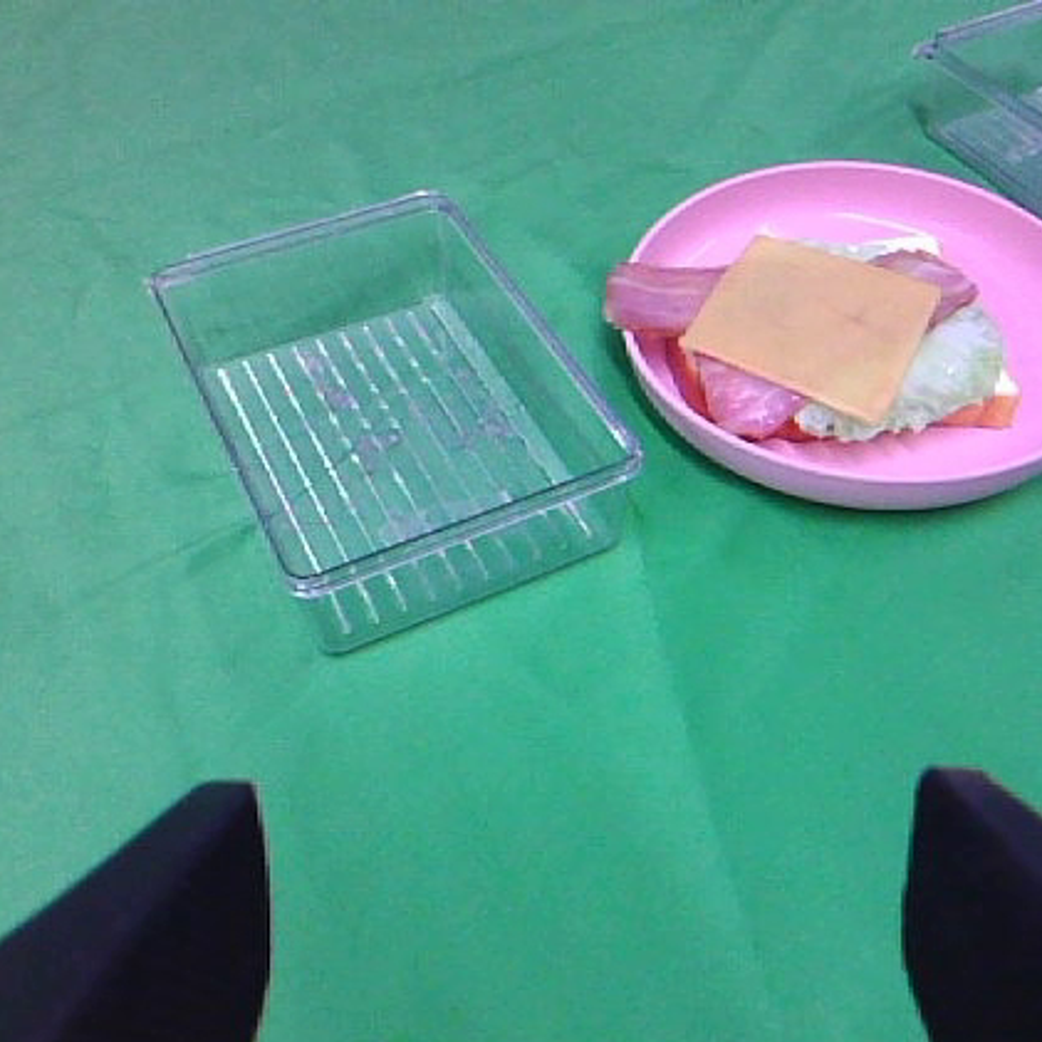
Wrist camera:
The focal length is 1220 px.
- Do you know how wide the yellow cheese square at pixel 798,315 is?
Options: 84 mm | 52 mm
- 84 mm
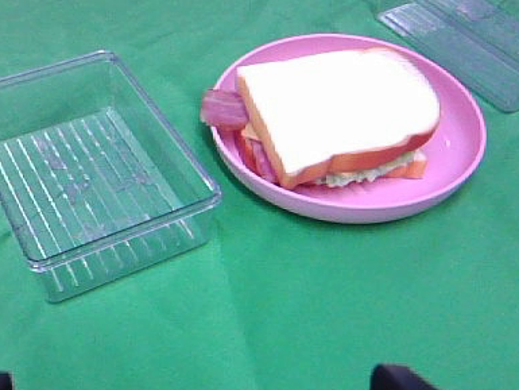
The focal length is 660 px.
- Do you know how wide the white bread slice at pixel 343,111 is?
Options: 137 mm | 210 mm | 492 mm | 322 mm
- 137 mm
